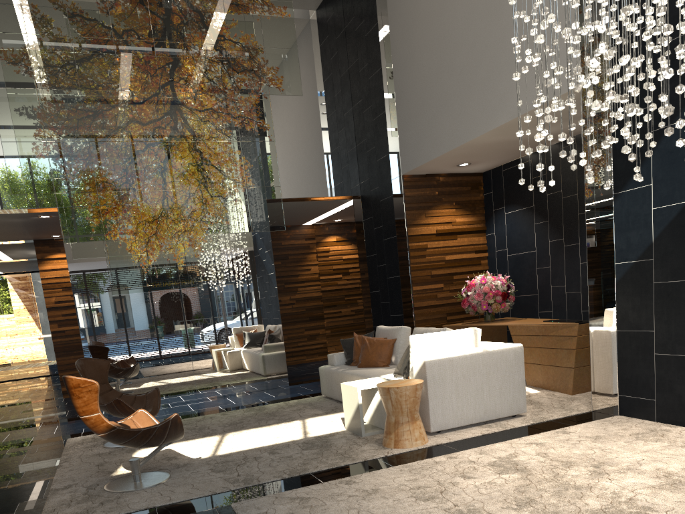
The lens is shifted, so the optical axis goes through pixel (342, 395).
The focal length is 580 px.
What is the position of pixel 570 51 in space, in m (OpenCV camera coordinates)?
(1.16, -1.75, 2.93)

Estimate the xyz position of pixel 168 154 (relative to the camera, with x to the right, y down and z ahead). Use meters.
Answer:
(-2.13, -2.96, 7.07)

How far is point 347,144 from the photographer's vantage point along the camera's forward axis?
8859 mm

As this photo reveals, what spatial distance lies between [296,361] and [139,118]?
233 inches

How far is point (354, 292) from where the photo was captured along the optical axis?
1230 centimetres

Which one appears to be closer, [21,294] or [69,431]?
[69,431]

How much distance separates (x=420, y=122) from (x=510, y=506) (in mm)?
5604

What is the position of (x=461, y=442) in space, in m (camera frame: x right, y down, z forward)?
(0.98, 0.38, 4.73)

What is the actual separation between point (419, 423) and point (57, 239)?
27.3 feet

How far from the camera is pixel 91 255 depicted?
7.72 m

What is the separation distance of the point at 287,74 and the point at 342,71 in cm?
156

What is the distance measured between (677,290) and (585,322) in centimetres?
170

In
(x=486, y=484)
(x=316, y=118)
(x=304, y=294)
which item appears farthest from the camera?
(x=304, y=294)

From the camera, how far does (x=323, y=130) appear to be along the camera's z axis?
869cm

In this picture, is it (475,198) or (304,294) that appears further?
(304,294)

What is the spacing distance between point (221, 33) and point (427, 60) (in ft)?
8.45

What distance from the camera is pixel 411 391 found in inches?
182

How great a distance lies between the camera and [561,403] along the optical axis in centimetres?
569

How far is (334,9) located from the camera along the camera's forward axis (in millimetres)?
8548

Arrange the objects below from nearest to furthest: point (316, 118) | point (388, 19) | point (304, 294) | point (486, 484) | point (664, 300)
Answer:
point (486, 484) → point (664, 300) → point (388, 19) → point (316, 118) → point (304, 294)

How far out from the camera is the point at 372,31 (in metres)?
7.90

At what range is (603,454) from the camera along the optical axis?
3.99 metres

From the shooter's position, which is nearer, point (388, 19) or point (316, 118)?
point (388, 19)
